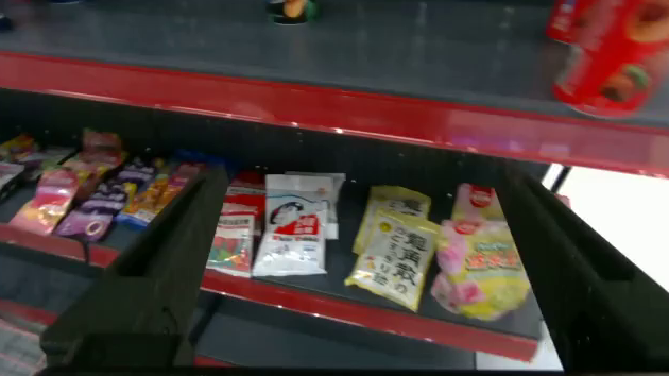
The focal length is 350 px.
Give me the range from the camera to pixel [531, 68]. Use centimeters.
34.7 centimeters

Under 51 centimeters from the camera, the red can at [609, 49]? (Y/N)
Y

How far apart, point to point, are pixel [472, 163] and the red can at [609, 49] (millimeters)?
479 millimeters

